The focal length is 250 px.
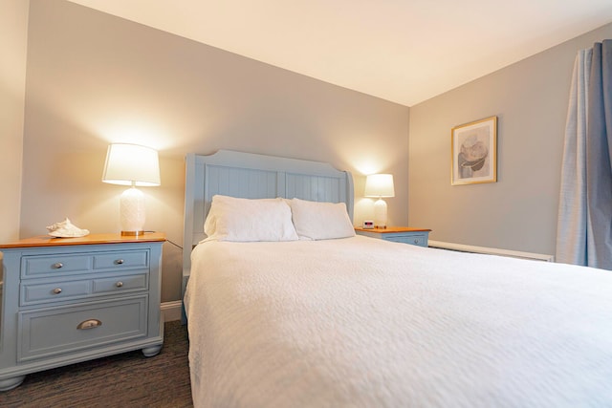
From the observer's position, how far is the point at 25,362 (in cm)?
127

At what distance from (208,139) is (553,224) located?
10.3 ft

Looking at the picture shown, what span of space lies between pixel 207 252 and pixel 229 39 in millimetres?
1907

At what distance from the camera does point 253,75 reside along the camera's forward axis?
2.48 metres

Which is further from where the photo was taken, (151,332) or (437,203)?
(437,203)

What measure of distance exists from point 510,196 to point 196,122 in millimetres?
3066

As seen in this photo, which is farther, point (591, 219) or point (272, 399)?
point (591, 219)

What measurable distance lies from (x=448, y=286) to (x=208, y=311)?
0.79 metres

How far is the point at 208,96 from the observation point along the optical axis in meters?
2.28

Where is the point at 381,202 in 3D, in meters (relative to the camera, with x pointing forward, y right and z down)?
(2.86, 0.87, -0.02)

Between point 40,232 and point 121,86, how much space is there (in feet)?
4.02

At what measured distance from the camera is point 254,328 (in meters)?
0.56

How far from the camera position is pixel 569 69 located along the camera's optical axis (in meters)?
2.08

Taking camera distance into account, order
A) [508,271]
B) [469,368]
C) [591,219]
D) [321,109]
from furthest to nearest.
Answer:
[321,109], [591,219], [508,271], [469,368]

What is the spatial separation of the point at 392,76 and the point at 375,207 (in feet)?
4.85

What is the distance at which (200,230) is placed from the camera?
2.07 metres

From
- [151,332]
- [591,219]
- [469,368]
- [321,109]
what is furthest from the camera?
[321,109]

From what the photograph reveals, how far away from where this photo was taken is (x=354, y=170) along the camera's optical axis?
306 cm

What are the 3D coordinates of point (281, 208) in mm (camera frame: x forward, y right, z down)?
(2064, -204, 40)

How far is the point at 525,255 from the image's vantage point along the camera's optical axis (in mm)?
2293

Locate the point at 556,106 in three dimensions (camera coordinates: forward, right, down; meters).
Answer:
(2.15, 2.17, -0.85)

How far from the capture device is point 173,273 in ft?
6.88

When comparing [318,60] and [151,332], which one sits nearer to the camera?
[151,332]
